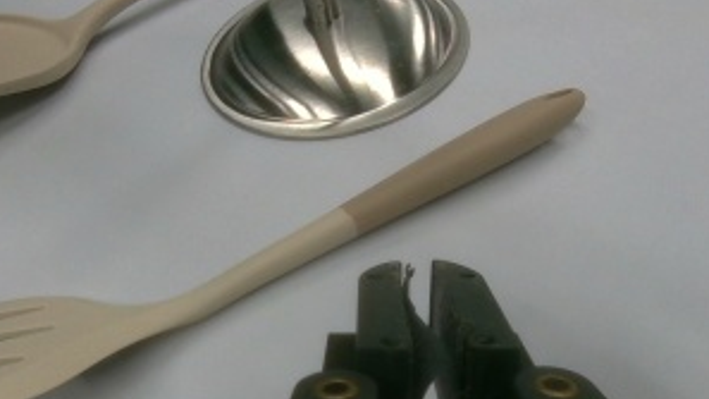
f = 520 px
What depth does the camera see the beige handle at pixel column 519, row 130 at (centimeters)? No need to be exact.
21 centimeters from the camera.

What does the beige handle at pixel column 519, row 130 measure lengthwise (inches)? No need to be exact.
Roughly 4 inches.

